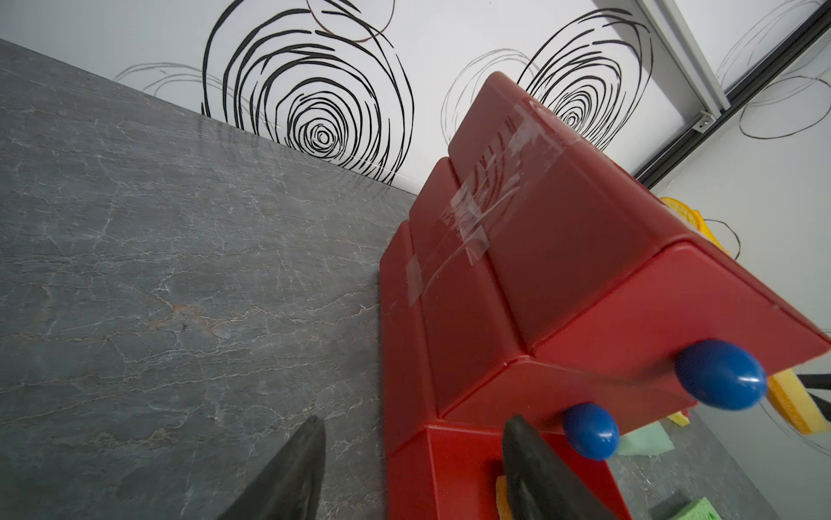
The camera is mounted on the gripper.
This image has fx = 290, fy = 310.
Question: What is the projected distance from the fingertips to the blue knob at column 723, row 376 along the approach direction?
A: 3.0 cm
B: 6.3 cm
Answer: A

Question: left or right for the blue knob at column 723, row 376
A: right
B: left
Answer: A

